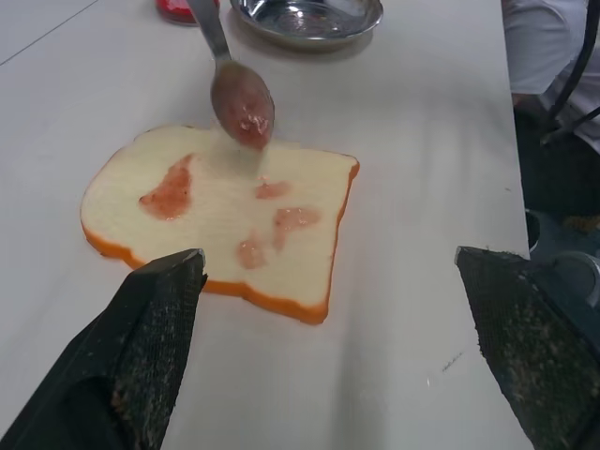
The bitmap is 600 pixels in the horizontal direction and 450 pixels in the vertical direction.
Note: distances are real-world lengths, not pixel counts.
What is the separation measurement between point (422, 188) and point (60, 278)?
0.686 ft

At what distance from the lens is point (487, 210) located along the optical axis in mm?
230

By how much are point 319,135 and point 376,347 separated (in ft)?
0.491

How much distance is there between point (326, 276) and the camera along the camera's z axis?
18.0 cm

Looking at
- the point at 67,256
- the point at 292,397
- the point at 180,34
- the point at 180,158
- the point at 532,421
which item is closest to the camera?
the point at 532,421

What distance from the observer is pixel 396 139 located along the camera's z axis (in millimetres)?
263

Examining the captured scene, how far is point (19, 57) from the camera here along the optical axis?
29.0cm

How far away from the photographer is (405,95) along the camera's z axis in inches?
11.72

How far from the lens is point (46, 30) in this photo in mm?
317

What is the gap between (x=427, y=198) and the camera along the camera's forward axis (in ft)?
0.760

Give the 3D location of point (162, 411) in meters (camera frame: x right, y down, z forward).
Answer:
(-0.026, 0.035, 0.070)

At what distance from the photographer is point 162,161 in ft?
0.726

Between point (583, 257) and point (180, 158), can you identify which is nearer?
point (180, 158)

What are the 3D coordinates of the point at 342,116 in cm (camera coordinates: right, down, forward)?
(3.2, -8.3, 27.4)

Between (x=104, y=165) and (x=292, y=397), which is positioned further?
(x=104, y=165)

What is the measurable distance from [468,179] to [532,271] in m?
0.188

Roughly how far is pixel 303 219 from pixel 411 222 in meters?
0.067

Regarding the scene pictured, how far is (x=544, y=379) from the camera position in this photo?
6.7 cm

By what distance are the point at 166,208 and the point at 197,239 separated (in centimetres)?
2.7

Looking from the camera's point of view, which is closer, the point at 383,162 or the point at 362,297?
the point at 362,297

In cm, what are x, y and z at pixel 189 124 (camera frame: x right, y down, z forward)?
(-7.5, -7.1, 25.3)

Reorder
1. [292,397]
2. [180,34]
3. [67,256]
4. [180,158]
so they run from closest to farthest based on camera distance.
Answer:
[292,397] < [67,256] < [180,158] < [180,34]

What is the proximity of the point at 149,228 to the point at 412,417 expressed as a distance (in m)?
0.154
